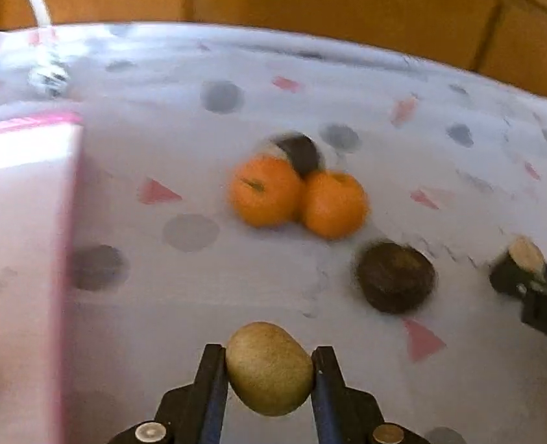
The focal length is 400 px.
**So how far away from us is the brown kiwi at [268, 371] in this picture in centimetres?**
10.0 centimetres

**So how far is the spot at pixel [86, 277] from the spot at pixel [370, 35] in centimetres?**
42.9 centimetres

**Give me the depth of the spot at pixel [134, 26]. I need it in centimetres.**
36.8 centimetres

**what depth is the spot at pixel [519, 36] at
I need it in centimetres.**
44.8 centimetres

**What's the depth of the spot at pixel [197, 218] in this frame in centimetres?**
22.1 centimetres

